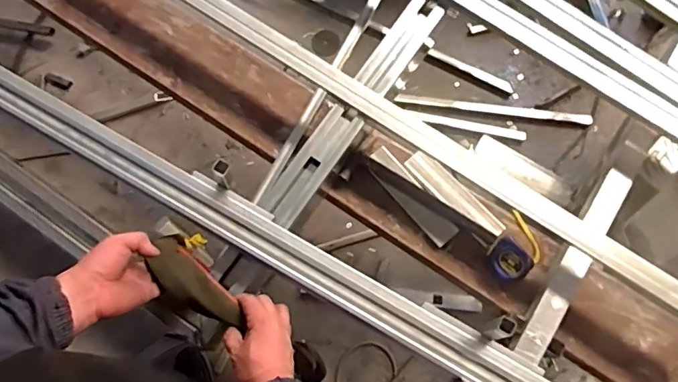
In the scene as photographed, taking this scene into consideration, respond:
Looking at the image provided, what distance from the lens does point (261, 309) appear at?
2.308ft

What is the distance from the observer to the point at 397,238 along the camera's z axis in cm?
90.4

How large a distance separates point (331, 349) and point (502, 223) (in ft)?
2.501

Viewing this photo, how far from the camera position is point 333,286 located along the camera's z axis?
740mm

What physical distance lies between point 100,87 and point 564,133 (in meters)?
1.444

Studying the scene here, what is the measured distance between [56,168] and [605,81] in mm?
1442

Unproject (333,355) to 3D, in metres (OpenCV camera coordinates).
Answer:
(-0.014, 0.454, 1.472)

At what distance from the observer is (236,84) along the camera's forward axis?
97.1cm

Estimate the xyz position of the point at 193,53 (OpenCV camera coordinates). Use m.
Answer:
(-0.266, -0.253, 0.980)

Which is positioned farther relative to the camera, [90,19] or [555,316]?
[90,19]

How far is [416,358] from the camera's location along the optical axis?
4.723 ft

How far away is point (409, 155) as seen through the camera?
3.054 feet

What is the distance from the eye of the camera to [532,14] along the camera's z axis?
3.035ft

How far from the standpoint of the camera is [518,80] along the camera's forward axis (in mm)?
1693

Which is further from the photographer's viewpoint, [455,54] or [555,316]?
[455,54]

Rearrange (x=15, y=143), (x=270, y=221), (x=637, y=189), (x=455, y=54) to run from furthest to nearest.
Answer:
(x=455, y=54) → (x=15, y=143) → (x=637, y=189) → (x=270, y=221)

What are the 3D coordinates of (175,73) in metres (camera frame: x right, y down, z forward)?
(-0.299, -0.216, 0.979)

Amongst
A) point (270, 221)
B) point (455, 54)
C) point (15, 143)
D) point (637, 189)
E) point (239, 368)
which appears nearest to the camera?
point (239, 368)

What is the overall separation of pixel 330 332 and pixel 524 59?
1024 mm

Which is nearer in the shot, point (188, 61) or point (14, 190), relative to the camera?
point (14, 190)

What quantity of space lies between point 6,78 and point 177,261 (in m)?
0.404

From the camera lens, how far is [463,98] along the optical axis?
5.499ft

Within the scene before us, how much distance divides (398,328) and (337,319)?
0.798 meters
